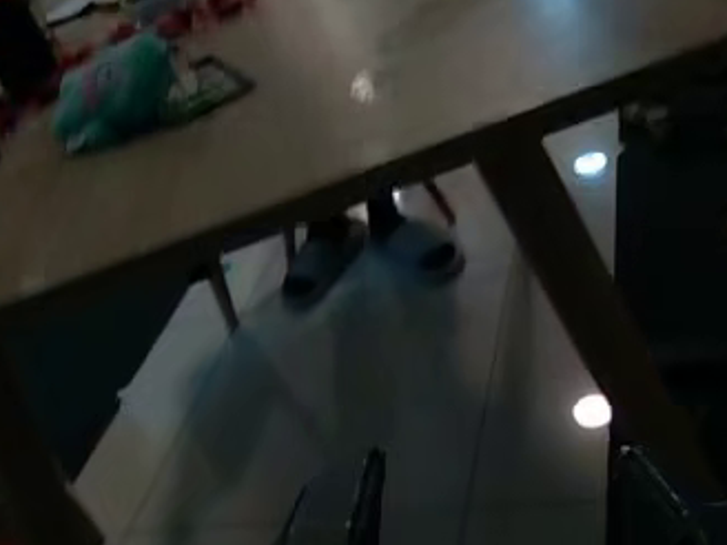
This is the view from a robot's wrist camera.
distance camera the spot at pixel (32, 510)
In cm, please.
73.3
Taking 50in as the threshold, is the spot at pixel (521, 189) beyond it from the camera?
No
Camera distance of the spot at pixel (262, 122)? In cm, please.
56.3
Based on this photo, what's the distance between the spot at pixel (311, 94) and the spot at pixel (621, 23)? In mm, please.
192
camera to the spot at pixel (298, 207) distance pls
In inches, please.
18.4
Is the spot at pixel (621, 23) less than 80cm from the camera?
Yes
